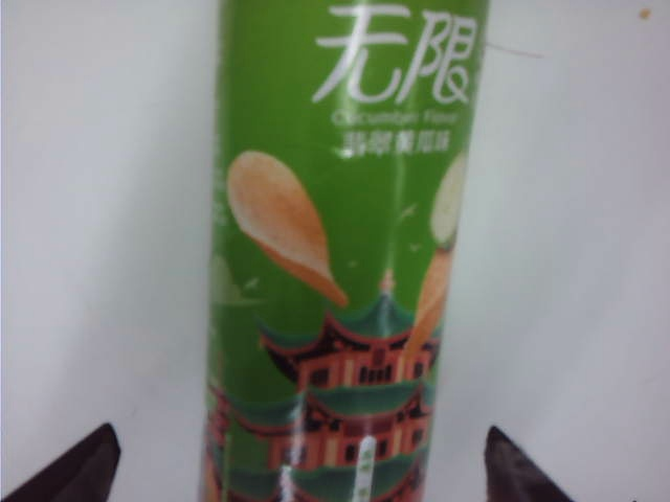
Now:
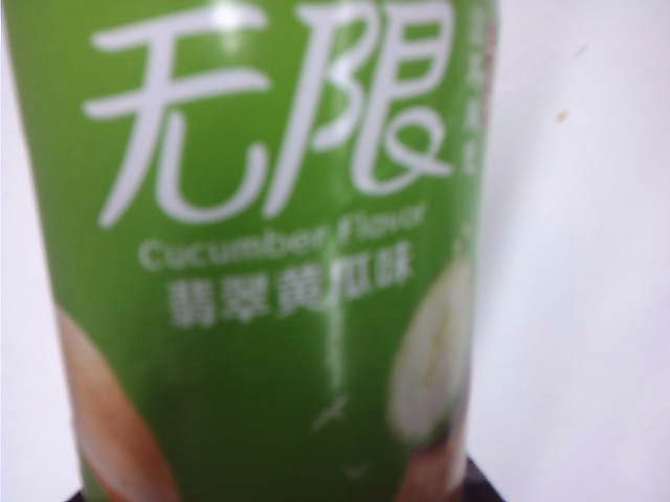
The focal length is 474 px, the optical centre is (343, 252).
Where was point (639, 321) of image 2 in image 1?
out of view
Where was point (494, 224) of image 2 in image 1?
[572, 118]
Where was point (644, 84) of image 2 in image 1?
out of view
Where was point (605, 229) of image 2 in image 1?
out of view
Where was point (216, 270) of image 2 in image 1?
moved
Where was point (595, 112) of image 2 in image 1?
out of view
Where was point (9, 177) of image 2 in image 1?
out of view
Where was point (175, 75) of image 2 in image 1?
moved
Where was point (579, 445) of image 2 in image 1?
[601, 384]
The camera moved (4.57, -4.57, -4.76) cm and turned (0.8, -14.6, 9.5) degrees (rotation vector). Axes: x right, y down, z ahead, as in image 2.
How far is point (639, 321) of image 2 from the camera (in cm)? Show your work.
In image 1: out of view, so can't triangulate
Estimated depth ≈ 17.5 cm
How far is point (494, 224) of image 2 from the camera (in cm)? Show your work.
In image 1: (572, 118)
Lens distortion: small
Corrected for the turn = (572, 118) rotated by (-0.8, 14.6, -9.5) degrees = (712, 50)
Disparity in x = 712 − 494 = 218 px
Pixels from centre = 712 − 343 = 369 px
Depth = (focal length × move right − pixels from centre × move ahead) ÷ disparity = (474 × 4.57 − 369 × (-4.76)) ÷ 218 = (2166.18 − (-1756.44)) ÷ 218 = 3922.62 ÷ 218 = 18.0 cm
